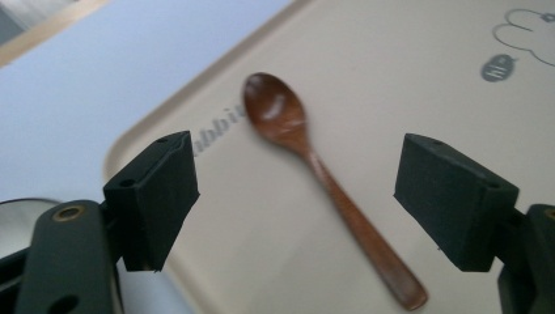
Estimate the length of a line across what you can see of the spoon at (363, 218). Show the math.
Physical span ≈ 18.5 cm
Endpoints: (247, 78), (426, 294)
Span in the image = √((426 - 247)² + (294 - 78)²) = 281 px
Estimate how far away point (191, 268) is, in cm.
17.7
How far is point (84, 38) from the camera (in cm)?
32.5
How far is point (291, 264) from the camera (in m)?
0.169
